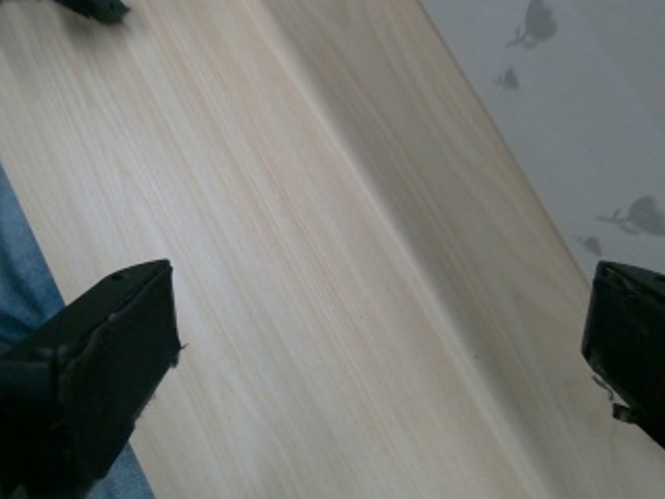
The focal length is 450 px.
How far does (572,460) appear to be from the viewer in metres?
0.253

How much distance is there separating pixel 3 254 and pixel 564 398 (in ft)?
1.213

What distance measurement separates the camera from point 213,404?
0.263 m

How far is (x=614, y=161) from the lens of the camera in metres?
0.190

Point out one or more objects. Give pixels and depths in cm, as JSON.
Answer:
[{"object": "bin wall", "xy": [649, 125], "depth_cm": 16.4}]

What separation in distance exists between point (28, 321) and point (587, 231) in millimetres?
358

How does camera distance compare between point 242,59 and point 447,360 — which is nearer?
point 447,360

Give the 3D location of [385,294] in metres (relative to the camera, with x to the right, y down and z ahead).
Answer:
(0.031, 0.026, 0.268)

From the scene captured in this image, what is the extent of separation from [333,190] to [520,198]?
113 mm

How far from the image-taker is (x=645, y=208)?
18.6 cm

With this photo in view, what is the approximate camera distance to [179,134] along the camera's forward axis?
28.6 cm

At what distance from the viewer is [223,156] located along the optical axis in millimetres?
283

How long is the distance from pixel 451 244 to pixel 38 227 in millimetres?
255

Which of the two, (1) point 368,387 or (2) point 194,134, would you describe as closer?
(1) point 368,387

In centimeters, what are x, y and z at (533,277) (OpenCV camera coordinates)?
(11.9, 1.7, 26.5)

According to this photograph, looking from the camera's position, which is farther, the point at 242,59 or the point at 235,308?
the point at 242,59

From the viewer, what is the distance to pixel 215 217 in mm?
278

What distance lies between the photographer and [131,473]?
280mm
